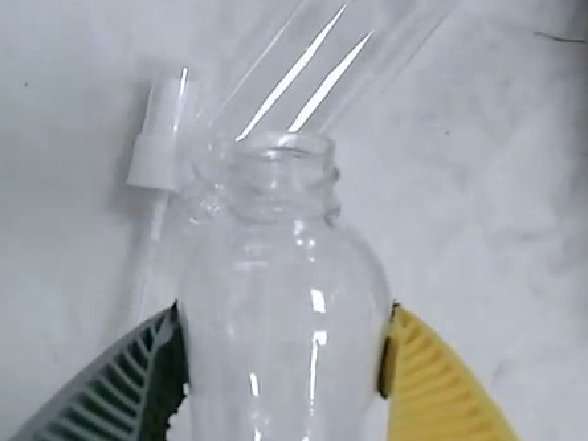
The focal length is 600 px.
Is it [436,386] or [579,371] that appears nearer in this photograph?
[436,386]

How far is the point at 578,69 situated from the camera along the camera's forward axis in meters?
0.216

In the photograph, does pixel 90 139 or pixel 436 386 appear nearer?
pixel 436 386

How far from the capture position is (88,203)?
0.221 meters

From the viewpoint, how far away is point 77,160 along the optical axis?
0.728 ft

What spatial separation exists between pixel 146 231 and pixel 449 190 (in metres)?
0.111

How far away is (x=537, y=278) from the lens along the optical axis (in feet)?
0.706

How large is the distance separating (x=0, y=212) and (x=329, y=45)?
0.139m

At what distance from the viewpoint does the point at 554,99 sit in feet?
0.708

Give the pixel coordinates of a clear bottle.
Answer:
(278,356)

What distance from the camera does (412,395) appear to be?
0.352 ft

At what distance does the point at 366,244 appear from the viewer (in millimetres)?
215

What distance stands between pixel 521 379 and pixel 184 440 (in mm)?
123

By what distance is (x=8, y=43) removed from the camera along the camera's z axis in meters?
0.224

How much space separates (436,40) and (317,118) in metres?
0.050

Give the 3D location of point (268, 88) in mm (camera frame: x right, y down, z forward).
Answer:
(-10, -48, 219)

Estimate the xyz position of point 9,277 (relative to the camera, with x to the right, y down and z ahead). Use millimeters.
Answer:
(-109, 22, 222)
